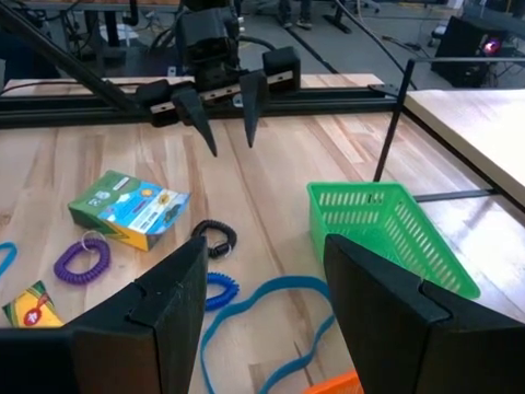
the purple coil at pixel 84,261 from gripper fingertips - 29.9 cm
